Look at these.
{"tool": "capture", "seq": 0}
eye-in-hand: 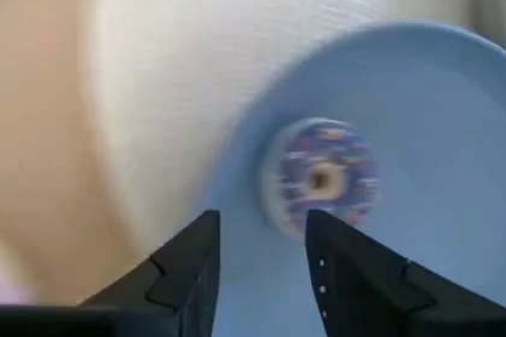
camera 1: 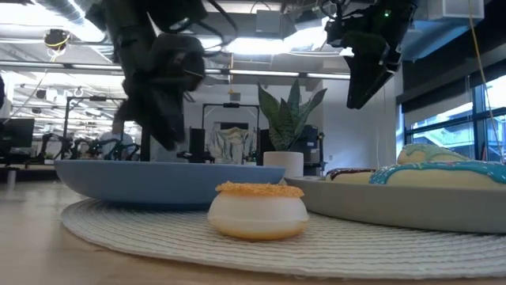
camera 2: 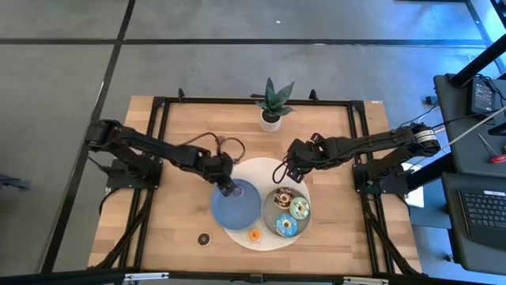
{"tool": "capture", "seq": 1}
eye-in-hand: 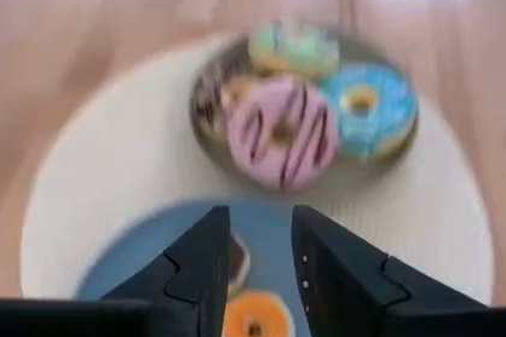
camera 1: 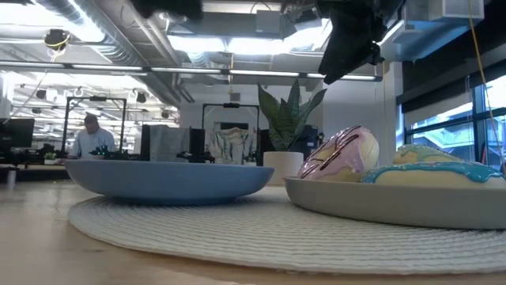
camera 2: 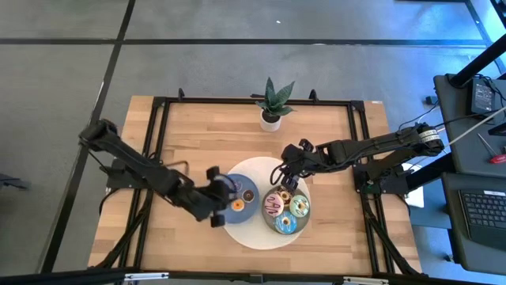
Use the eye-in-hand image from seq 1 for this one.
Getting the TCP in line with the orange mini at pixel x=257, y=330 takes 2 centimeters right and 13 centimeters down.
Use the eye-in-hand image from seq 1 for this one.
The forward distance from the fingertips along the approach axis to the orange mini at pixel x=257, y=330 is 10 centimeters.
